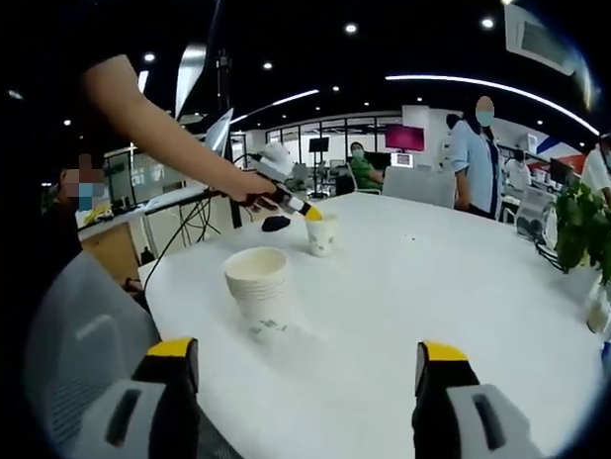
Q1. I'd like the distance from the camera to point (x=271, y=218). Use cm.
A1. 66.7 centimeters

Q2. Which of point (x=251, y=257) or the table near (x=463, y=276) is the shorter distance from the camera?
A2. point (x=251, y=257)

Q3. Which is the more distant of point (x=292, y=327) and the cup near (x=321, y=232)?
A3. the cup near (x=321, y=232)

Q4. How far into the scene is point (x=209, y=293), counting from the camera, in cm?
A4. 34.2 centimeters

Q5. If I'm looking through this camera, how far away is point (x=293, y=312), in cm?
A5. 29.5 centimeters

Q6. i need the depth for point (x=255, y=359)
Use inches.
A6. 8.3 inches

